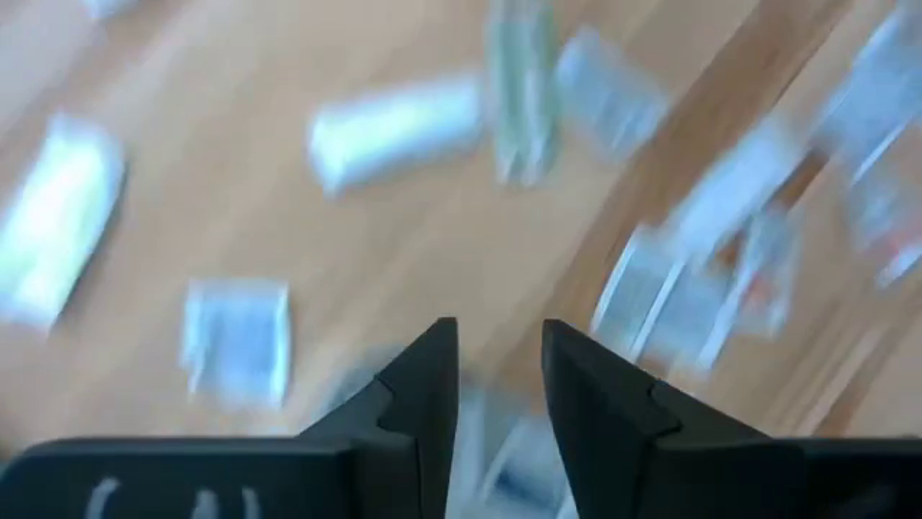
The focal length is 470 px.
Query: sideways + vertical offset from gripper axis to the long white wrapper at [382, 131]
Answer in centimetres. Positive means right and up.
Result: -5.2, +3.7
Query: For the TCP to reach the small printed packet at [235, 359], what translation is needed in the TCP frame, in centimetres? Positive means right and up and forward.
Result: -12.2, -6.6, +10.0
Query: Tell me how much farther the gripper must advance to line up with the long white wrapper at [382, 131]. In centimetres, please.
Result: 14.9
